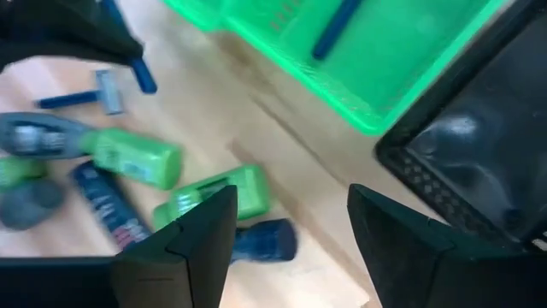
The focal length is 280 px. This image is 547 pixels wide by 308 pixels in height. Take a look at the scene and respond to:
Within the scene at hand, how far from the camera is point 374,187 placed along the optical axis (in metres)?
0.191

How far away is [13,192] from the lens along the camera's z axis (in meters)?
0.266

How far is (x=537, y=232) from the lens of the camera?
15.5 centimetres

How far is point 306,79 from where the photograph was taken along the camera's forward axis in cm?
14.5

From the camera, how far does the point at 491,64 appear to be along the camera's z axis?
16.2cm

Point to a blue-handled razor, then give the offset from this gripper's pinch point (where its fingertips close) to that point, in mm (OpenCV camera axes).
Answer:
(90, 94), offset (-187, -75, 161)

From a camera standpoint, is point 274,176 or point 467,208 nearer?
point 467,208

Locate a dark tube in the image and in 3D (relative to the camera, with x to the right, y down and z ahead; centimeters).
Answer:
(267, 239), at (-0.3, 5.7, 18.3)

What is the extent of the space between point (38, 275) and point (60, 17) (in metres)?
0.180

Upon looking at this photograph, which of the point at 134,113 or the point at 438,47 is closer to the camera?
the point at 438,47

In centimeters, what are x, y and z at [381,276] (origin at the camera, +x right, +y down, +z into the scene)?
(3.3, 3.7, 8.2)

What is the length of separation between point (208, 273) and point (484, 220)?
16.8 cm

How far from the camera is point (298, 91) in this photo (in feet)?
0.676

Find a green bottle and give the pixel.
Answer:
(249, 190)

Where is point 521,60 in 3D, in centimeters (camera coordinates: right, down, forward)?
(14.3, -5.3, 15.7)

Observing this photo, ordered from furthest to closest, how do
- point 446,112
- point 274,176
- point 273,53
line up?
point 274,176 → point 446,112 → point 273,53

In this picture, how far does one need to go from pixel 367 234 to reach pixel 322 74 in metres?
0.131

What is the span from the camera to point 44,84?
0.989ft

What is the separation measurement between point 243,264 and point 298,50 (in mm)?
173

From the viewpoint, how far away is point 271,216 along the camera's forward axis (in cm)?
21.7
